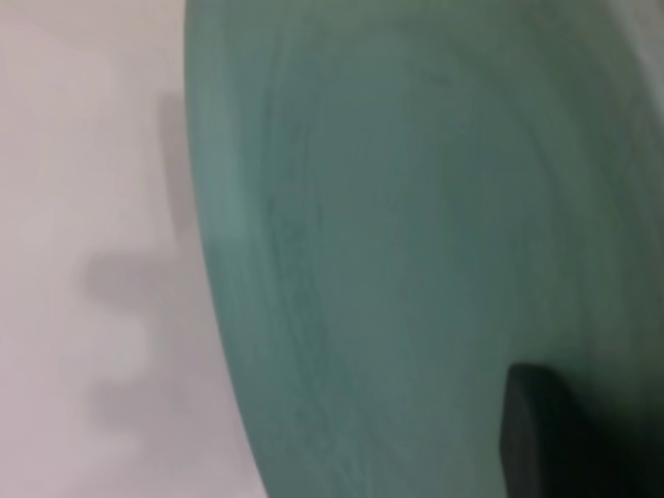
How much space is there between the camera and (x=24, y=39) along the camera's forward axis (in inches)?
13.02

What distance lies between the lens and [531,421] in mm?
105

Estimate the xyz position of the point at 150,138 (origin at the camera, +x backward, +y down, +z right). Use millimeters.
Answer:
(-353, -65, -98)

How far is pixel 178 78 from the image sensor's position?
35.9 centimetres

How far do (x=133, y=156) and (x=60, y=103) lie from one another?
0.045 metres

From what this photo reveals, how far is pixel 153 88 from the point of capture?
354mm

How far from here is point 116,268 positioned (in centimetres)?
34.7

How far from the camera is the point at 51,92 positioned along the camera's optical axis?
335mm

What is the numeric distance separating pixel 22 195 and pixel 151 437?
148mm

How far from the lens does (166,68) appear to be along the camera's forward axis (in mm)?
356

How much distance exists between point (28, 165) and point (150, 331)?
108 mm

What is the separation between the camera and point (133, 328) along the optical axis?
0.350 meters

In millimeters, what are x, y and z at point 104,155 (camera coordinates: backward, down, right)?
(-345, -54, -121)

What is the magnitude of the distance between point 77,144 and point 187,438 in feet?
0.568

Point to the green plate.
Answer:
(415, 228)
